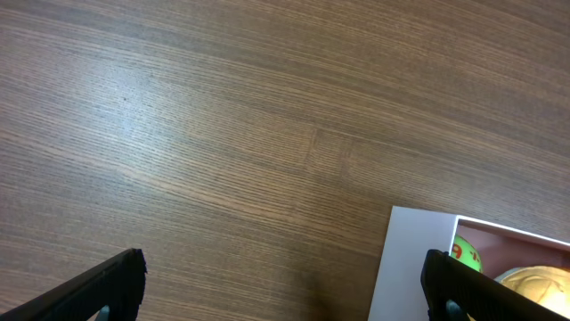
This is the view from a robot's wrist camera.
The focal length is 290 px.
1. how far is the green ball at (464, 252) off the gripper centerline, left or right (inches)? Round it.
right by 5 in
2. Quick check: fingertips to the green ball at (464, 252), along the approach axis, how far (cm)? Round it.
10 cm
